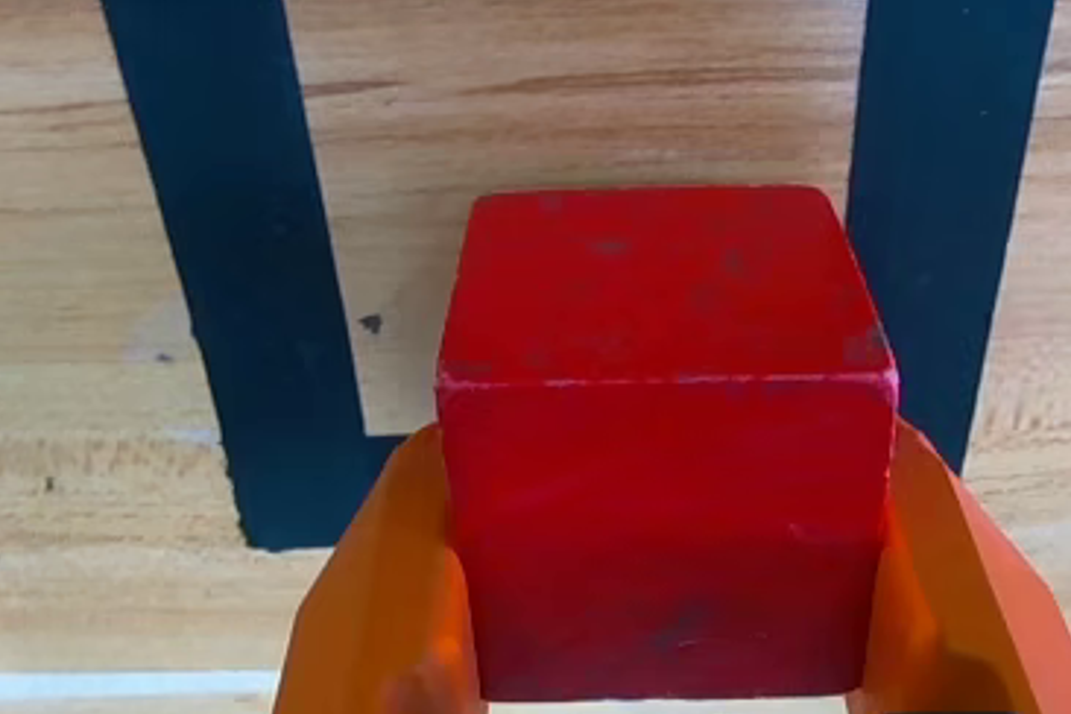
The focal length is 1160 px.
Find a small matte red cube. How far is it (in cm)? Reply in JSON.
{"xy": [665, 376], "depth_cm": 9.8}
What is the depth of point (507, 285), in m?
0.11
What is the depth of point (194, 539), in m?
0.17
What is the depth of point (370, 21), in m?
0.12
